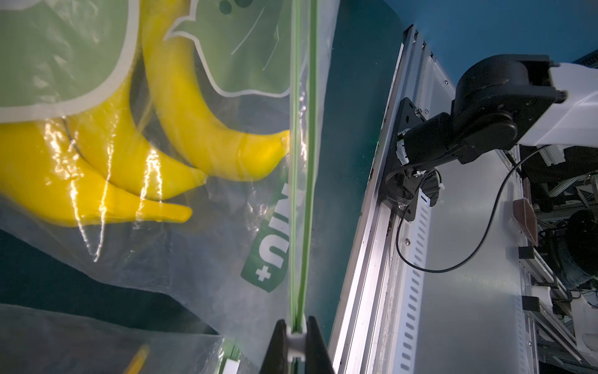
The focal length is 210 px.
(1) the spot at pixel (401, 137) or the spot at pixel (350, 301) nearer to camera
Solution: the spot at pixel (350, 301)
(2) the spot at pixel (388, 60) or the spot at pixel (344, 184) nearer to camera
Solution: the spot at pixel (344, 184)
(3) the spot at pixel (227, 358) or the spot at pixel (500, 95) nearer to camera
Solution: the spot at pixel (227, 358)
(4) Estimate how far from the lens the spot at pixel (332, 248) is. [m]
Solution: ~0.228 m
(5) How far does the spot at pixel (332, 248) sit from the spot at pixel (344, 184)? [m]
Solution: ~0.074 m
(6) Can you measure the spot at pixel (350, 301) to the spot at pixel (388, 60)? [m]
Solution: ~0.364 m
